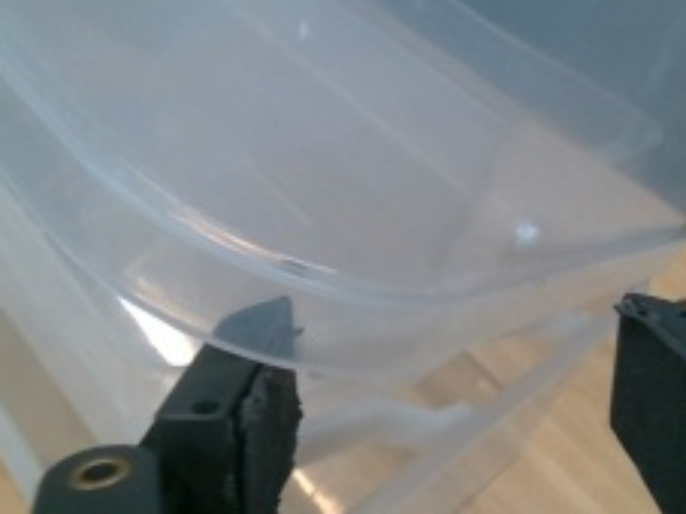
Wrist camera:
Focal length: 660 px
Q1. Could you estimate how far the spot at [602, 509] is from the camera?
[A] 24.9 centimetres
[B] 35.6 centimetres
A1. A

Q2. I want to know how far the spot at [587, 439] is from the camera.
[A] 27.2 centimetres
[B] 82.1 centimetres
[C] 47.3 centimetres
A2. A

Q3. Give the depth of the spot at [587, 421] relative to the camera.
[A] 16.8 centimetres
[B] 10.0 centimetres
[C] 6.0 centimetres
[D] 27.9 centimetres
A3. D

Q4. Who's closer to the camera, the spot at [122, 461] or the spot at [533, 512]?
[A] the spot at [122, 461]
[B] the spot at [533, 512]
A4. A

Q5. How far is the spot at [491, 488] from where the picture was taken?
[A] 13.9 centimetres
[B] 25.1 centimetres
A5. B

Q6. How far away does the spot at [602, 452] sit from the point where this was shot?
[A] 26.8 centimetres
[B] 18.4 centimetres
A6. A

